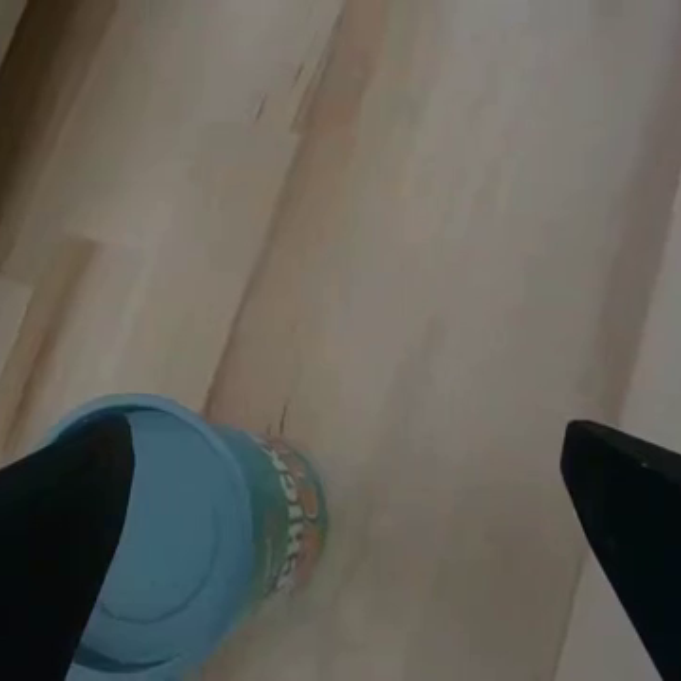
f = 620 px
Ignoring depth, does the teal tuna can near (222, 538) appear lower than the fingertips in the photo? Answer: Yes
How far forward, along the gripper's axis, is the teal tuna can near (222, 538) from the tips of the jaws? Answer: ~15 millimeters
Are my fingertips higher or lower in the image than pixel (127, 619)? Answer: Higher
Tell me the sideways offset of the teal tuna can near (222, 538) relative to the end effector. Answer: Left 28 millimeters
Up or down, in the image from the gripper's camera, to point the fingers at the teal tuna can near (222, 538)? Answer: Down
